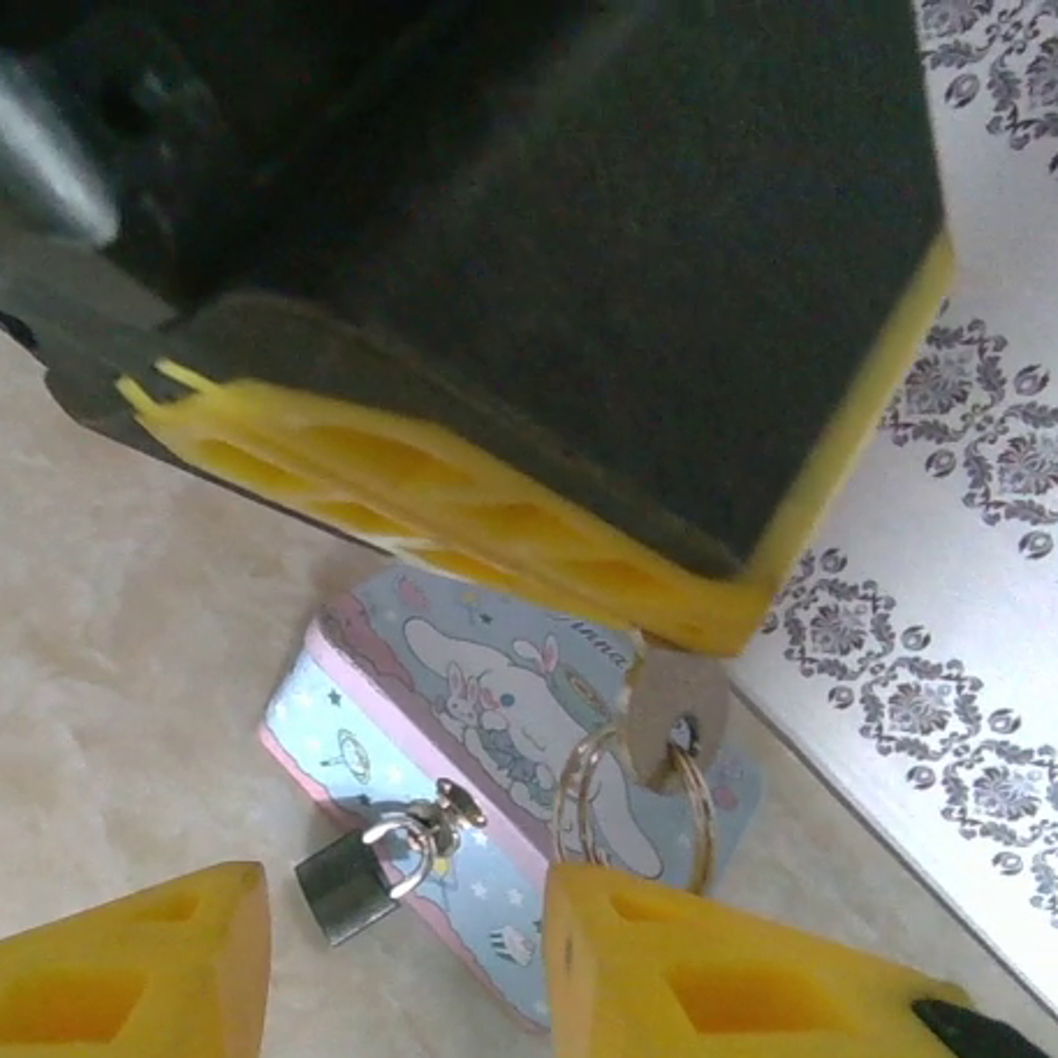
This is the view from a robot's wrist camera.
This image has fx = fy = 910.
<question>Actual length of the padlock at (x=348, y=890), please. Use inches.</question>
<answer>2.8 in</answer>
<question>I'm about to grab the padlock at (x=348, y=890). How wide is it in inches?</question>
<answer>1.1 in</answer>
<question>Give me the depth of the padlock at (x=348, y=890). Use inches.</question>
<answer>12.8 in</answer>
